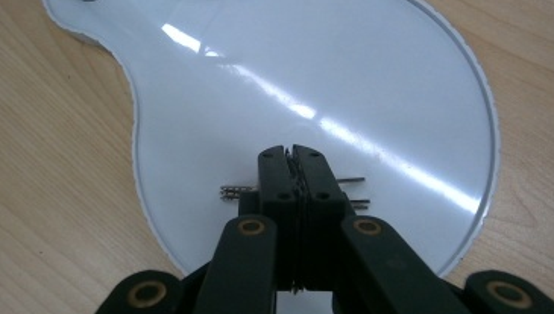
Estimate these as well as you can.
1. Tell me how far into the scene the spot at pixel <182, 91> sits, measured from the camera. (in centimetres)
16.5 cm.
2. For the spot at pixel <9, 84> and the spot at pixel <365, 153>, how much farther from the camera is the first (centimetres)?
3.7 cm.
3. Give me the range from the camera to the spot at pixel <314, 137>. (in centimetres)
15.7 cm.
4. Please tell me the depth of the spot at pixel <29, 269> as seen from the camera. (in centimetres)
18.0 cm.
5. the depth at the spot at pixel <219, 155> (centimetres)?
16.0 cm.
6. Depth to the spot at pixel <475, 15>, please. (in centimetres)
16.2 cm.
